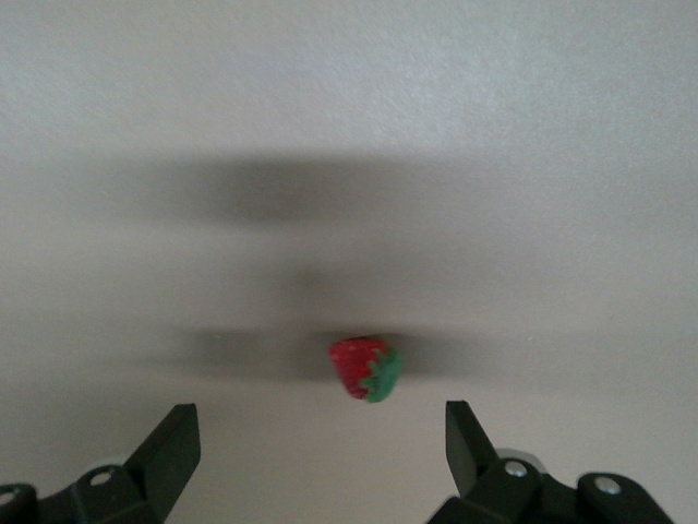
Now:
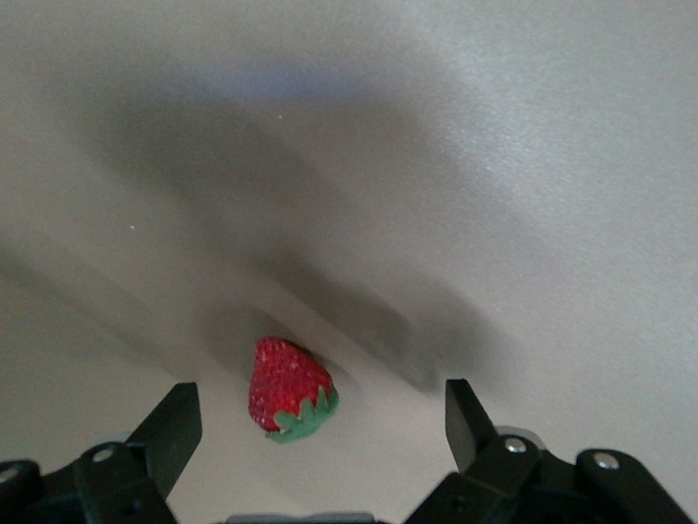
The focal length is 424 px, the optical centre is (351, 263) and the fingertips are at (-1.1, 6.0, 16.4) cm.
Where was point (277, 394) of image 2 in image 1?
[353, 370]
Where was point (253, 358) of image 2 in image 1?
[334, 363]
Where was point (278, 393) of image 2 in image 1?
[353, 369]
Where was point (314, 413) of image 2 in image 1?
[381, 366]
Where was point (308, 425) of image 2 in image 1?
[386, 377]
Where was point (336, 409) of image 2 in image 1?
[398, 357]
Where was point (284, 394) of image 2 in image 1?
[357, 368]
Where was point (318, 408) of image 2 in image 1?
[383, 362]
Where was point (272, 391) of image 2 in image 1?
[350, 371]
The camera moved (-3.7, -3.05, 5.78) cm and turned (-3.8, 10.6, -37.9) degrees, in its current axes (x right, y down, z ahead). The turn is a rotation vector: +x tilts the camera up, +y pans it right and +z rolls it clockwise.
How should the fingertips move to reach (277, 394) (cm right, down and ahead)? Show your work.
In image 1: (353, 370)
Lens distortion: small
Corrected for the turn = (353, 370) rotated by (3.8, -10.6, 37.9) degrees = (221, 298)
Parallax in y = 298 - 394 = -96 px
Pixels from centre = 298 - 263 = 35 px
Depth = (focal length * move down - pixels from centre * move ahead) / parallax = (424 * (-3.05) - 35 * 5.78) / (-96) = (-1293.2 - 202.3) / (-96) = -1495.5 / (-96) = 15.6 cm
Right of the camera = (x - centre x) * depth / focal length = (277 - 351) * 15.6 / 424 = -2.7 cm
Down from the camera = (y - centre y) * depth / focal length = (394 - 263) * 15.6 / 424 = 4.8 cm
Offset = (right, down, depth) - fingertips = (-2.7, 4.8, 15.6) - (-1.1, 6.0, 16.4) = (-1.6, -1.2, -0.8) cm
Would the fingertips close on that exact spot? maybe
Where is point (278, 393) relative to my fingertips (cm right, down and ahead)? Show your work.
In image 1: (353, 369)
Lens distortion: small
Corrected for the turn = (353, 369) rotated by (3.8, -10.6, 37.9) degrees = (222, 297)
Parallax in y = 297 - 393 = -96 px
Pixels from centre = 297 - 263 = 34 px
Depth = (focal length * move down - pixels from centre * move ahead) / parallax = (424 * (-3.05) - 34 * 5.78) / (-96) = (-1293.2 - 196.52) / (-96) = -1489.72 / (-96) = 15.5 cm
Right of the camera = (x - centre x) * depth / focal length = (278 - 351) * 15.5 / 424 = -2.7 cm
Down from the camera = (y - centre y) * depth / focal length = (393 - 263) * 15.5 / 424 = 4.8 cm
Offset = (right, down, depth) - fingertips = (-2.7, 4.8, 15.5) - (-1.1, 6.0, 16.4) = (-1.6, -1.2, -0.9) cm
Would the fingertips close on that exact spot? maybe
